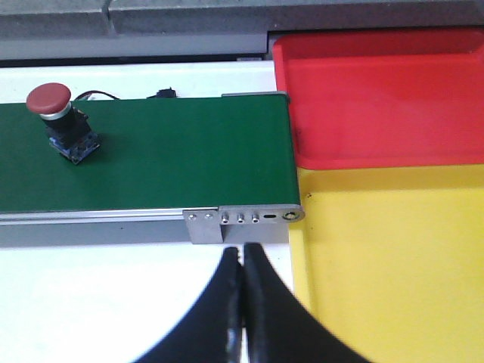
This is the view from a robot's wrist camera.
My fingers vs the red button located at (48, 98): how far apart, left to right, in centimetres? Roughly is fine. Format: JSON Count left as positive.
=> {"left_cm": 17}
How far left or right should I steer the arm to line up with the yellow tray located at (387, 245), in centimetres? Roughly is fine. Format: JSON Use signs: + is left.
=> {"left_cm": -15}
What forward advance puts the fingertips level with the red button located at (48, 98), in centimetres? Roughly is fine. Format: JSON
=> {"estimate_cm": 22}
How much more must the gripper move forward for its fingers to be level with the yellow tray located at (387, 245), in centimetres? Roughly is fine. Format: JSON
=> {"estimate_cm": 24}
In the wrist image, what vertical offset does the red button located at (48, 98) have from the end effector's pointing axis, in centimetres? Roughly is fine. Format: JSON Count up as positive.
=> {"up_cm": 2}
